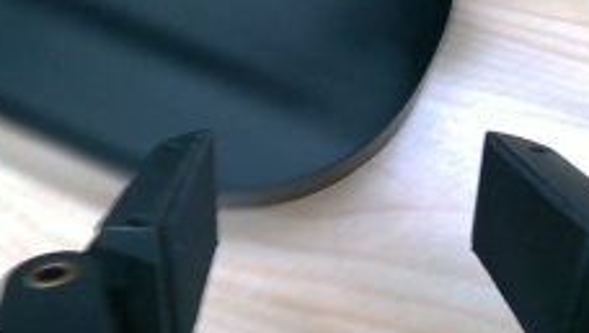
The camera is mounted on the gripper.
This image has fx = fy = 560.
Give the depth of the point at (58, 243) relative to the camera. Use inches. ~7.7 in
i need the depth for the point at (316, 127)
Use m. ~0.200 m
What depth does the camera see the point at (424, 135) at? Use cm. ~19.9 cm
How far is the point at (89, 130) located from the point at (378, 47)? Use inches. ~4.4 in
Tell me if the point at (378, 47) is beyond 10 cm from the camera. yes
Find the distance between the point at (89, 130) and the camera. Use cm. ~20.5 cm
